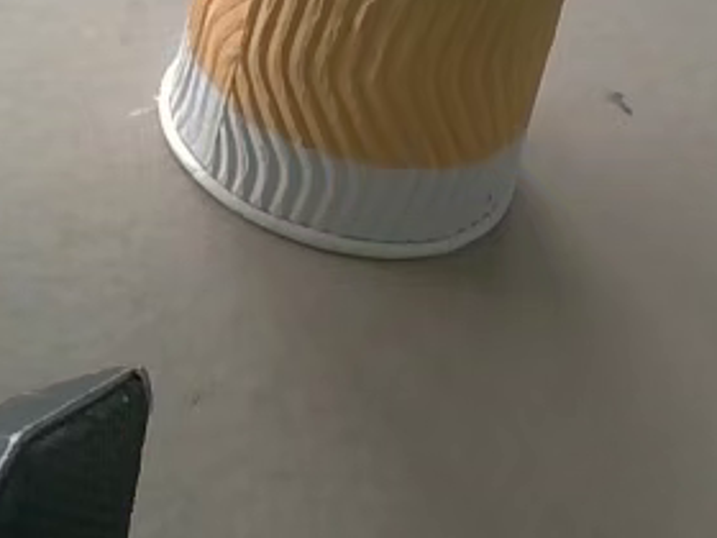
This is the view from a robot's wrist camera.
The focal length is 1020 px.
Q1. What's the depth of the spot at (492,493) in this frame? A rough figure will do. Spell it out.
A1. Six inches

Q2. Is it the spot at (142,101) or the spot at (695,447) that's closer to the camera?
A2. The spot at (695,447)

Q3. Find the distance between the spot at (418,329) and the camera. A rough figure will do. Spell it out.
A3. Seven inches

